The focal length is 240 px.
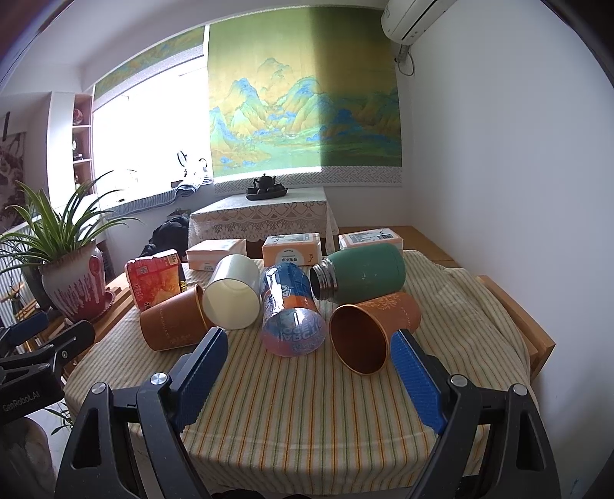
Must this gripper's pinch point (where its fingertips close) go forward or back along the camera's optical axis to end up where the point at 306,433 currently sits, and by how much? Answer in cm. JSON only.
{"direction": "forward", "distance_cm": 3.0}

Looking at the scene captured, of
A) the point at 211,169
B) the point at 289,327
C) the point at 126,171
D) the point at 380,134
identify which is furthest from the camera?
the point at 126,171

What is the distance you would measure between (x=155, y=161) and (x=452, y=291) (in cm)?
272.3

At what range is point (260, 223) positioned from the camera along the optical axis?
1.113m

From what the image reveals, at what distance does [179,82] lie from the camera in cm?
144.7

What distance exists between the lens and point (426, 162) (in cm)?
136.2

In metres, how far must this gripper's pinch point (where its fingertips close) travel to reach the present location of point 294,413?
0.107

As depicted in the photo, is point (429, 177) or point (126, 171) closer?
point (429, 177)

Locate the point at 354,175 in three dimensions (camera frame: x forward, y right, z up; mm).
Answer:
(1659, 345, 676)

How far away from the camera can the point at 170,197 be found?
1.718m

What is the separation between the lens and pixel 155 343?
8.89 inches

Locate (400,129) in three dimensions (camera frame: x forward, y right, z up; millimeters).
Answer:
(1481, 697, 1026)

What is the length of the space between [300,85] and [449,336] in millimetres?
1827

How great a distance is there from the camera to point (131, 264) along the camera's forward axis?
30.2 centimetres

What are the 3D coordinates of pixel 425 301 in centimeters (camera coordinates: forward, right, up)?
(31.0, 17.0, -5.2)

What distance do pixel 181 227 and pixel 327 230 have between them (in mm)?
922

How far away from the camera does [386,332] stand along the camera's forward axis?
0.609 feet

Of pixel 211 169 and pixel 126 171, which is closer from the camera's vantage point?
pixel 211 169

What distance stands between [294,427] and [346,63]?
6.574 ft

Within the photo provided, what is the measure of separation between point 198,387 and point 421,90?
72.69 inches

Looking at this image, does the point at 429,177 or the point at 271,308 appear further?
the point at 429,177

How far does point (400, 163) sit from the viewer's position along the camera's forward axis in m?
1.596

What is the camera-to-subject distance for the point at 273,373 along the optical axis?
0.735ft

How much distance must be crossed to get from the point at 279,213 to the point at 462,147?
3.342 feet

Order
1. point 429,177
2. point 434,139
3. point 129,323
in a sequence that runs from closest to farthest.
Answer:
1. point 129,323
2. point 434,139
3. point 429,177

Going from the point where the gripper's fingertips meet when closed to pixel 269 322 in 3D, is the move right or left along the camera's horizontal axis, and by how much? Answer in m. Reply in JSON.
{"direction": "left", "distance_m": 0.038}

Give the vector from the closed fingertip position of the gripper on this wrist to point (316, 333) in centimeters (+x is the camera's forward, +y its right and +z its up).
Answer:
(11.0, 0.7, -3.4)
